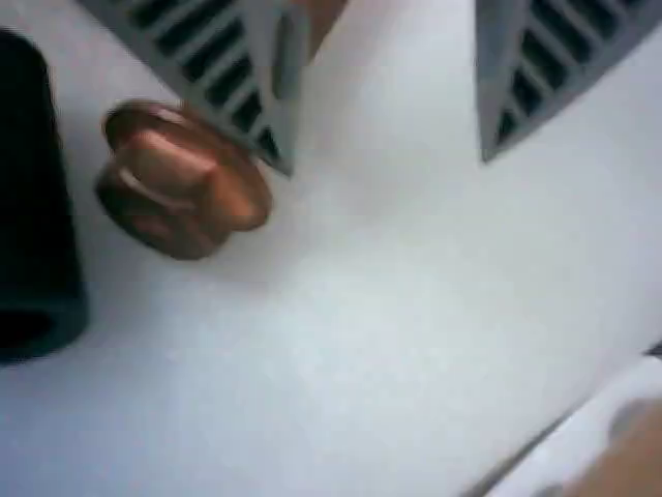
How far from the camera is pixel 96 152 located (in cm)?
14.7

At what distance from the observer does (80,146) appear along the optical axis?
14.6 cm

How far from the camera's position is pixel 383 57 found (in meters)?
0.131

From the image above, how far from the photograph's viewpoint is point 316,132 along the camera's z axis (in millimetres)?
140

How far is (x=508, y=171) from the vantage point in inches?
5.54

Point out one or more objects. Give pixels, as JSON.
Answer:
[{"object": "black sleeve", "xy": [31, 207]}]

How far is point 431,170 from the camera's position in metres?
0.142

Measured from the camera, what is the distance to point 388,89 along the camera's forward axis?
13.4 centimetres

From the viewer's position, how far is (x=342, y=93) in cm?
13.5
